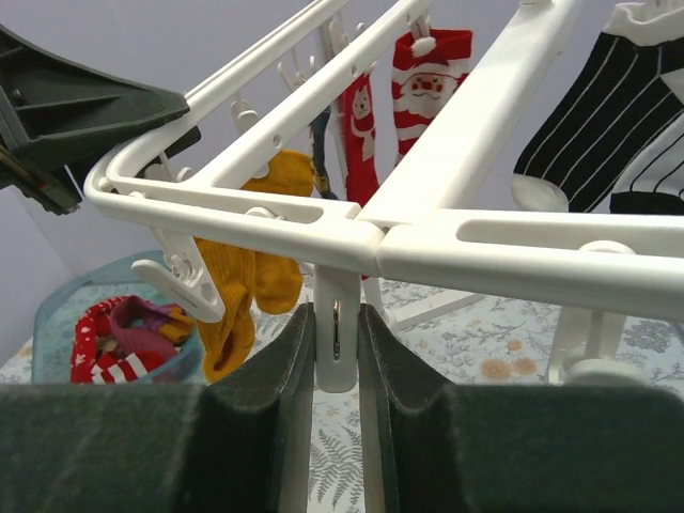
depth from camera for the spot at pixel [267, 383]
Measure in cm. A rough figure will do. 8 cm
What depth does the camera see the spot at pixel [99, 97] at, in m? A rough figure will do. 0.22 m
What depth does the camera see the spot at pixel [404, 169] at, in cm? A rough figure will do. 13 cm
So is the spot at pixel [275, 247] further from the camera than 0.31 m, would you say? No
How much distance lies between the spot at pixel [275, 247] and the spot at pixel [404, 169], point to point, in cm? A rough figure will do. 5 cm
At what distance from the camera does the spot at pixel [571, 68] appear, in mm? 562 mm
